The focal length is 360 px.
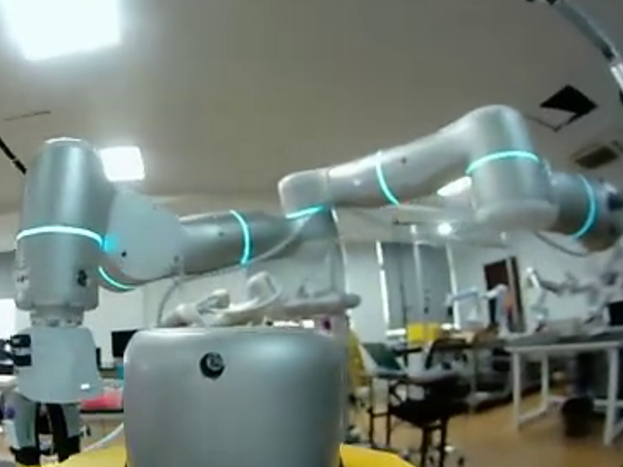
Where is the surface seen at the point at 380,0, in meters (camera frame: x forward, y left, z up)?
(1.724, -0.444, 1.313)

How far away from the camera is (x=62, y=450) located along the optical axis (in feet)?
0.961

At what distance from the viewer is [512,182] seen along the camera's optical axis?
46.0 centimetres

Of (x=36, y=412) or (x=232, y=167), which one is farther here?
(x=232, y=167)

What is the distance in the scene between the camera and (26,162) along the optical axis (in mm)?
2465

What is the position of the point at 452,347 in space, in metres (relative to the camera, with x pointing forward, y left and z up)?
(3.146, -1.367, -1.009)

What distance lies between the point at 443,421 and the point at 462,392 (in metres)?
0.462

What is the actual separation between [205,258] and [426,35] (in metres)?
2.185

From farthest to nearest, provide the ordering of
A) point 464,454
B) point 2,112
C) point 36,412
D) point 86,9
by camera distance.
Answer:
point 464,454 → point 2,112 → point 86,9 → point 36,412

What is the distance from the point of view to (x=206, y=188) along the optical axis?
3.835 meters

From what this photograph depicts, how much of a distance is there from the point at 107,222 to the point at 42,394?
19.8cm

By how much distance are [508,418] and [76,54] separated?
458.3cm

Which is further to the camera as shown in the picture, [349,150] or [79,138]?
[349,150]

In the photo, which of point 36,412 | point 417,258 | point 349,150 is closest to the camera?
point 36,412

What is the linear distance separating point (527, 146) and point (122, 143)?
9.723 feet

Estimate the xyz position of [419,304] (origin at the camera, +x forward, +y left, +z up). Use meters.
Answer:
(5.066, -1.594, -0.976)

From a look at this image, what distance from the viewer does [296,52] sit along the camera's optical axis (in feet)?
6.892

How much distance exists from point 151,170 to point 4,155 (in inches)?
56.90

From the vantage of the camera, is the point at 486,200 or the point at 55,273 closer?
the point at 55,273

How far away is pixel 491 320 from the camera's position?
519.3 cm

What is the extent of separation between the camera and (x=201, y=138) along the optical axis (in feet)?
9.494

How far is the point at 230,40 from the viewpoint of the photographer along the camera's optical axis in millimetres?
1904

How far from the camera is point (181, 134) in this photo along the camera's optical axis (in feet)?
9.082
